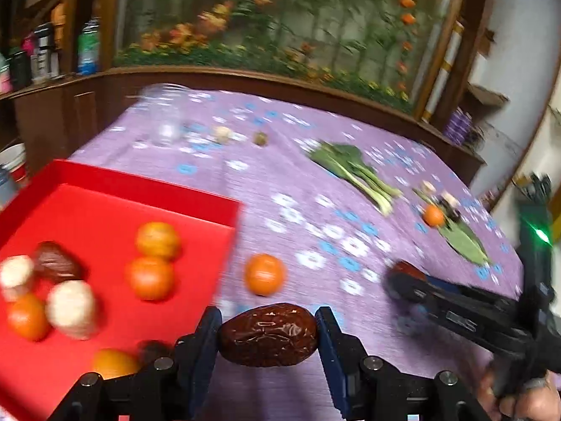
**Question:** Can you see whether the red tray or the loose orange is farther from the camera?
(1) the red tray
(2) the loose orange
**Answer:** 1

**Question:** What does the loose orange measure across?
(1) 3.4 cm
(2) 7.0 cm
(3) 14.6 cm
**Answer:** 1

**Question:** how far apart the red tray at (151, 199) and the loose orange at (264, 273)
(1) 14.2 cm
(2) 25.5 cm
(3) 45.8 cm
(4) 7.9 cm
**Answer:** 1

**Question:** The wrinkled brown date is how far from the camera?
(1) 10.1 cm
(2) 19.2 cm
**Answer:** 1

